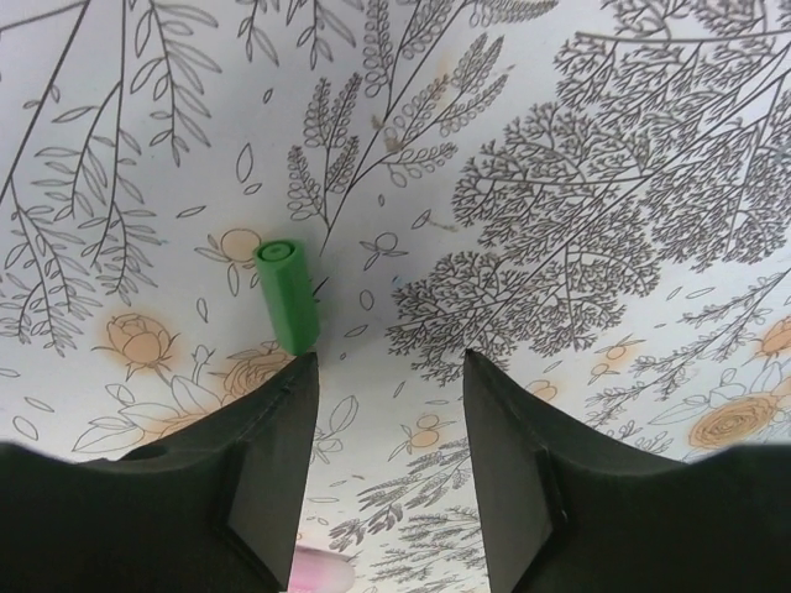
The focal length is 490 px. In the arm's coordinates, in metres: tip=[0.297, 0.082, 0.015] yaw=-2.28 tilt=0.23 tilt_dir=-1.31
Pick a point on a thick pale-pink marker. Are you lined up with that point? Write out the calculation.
Thick pale-pink marker: at (317, 571)
Where the gripper would land: (389, 351)
Gap right in the picture ≈ -0.037 m
Gap up in the picture ≈ -0.135 m
Picture right, in the arm's axes = (cos(yaw), sin(yaw)) = (cos(-2.28), sin(-2.28)) = (-0.651, -0.759)
Picture up, in the arm's axes = (-sin(yaw), cos(yaw)) = (0.759, -0.651)
Move = gap right · picture right + gap up · picture up = -0.037 · (-0.651, -0.759) + (-0.135) · (0.759, -0.651) = (-0.078, 0.116) m
Goal = tip + move = (0.297, 0.082) + (-0.078, 0.116) = (0.219, 0.198) m
Distance to move = √((-0.078)² + 0.116²) = 0.140 m
Lined up (within 0.02 m)? 0.140 ≥ 0.02, so no
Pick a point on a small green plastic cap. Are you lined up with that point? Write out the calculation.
Small green plastic cap: at (281, 264)
Where the gripper would land: (389, 351)
Gap right in the picture ≈ -0.027 m
Gap up in the picture ≈ 0.041 m
Picture right, in the arm's axes = (cos(yaw), sin(yaw)) = (cos(-2.28), sin(-2.28)) = (-0.651, -0.759)
Picture up, in the arm's axes = (-sin(yaw), cos(yaw)) = (0.759, -0.651)
Move = gap right · picture right + gap up · picture up = -0.027 · (-0.651, -0.759) + 0.041 · (0.759, -0.651) = (0.049, -0.006) m
Goal = tip + move = (0.297, 0.082) + (0.049, -0.006) = (0.346, 0.076) m
Distance to move = √(0.049² + (-0.006)²) = 0.049 m
Lined up (within 0.02 m)? 0.049 ≥ 0.02, so no
